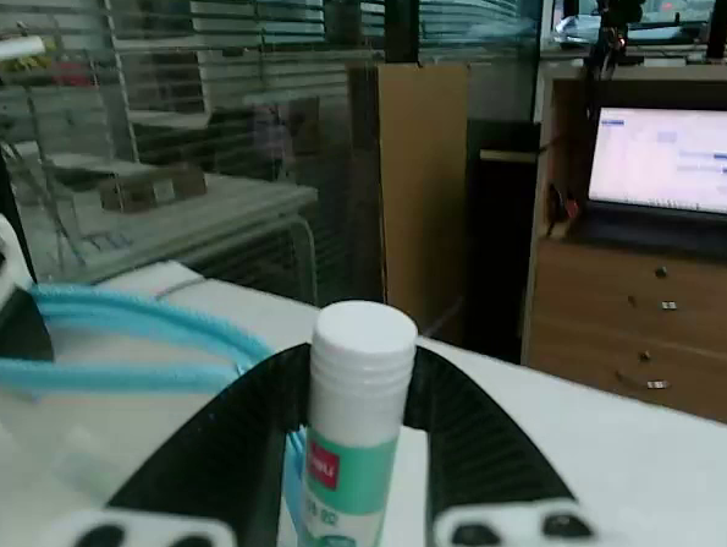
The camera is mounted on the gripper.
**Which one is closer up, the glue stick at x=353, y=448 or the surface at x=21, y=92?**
glue stick at x=353, y=448

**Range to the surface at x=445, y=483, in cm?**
8.8

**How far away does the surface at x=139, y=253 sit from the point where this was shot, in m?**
0.842

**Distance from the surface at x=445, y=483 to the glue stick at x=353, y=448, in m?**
0.045

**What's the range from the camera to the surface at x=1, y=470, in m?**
0.408

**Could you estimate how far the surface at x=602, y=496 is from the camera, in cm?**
38.2

